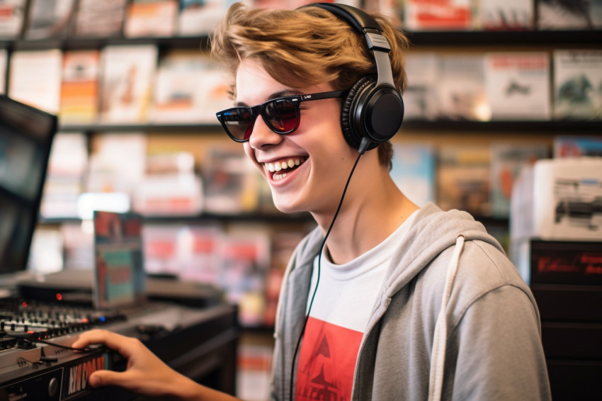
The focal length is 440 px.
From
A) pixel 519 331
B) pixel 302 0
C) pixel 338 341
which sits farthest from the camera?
pixel 302 0

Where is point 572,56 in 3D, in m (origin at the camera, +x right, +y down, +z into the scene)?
(1.32, -0.70, 2.15)

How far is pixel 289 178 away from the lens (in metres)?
0.89

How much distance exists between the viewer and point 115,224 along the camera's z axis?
1.19m

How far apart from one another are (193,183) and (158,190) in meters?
0.19

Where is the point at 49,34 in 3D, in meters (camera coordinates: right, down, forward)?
(-1.42, -0.94, 2.50)

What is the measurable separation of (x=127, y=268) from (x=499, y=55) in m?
2.00

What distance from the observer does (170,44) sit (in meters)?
2.46

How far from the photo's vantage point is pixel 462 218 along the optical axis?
815 millimetres

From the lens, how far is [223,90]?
7.92 ft

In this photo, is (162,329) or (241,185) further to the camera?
(241,185)

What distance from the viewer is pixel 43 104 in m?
2.52

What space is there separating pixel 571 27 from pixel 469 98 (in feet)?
1.81

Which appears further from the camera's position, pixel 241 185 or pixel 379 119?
pixel 241 185

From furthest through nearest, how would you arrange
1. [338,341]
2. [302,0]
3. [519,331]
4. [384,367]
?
1. [302,0]
2. [338,341]
3. [384,367]
4. [519,331]

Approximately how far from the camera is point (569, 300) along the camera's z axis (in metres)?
1.03

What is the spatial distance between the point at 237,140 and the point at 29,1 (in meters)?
2.45

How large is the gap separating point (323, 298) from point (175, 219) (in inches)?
62.0

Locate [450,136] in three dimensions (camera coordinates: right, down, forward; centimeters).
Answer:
(79, -34, 234)

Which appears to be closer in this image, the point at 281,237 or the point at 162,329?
the point at 162,329

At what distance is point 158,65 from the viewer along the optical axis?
2.51 metres

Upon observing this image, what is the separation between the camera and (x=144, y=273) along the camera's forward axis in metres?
1.30

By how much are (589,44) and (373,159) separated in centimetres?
192
